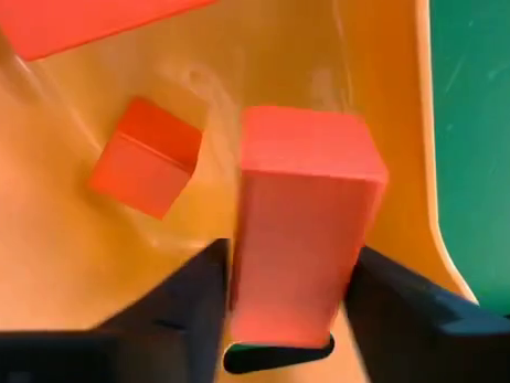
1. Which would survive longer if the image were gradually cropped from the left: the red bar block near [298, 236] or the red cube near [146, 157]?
The red bar block.
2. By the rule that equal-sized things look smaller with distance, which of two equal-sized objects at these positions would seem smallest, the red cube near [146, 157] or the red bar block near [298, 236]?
The red cube.
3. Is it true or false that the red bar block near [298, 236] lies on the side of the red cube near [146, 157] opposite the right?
False.
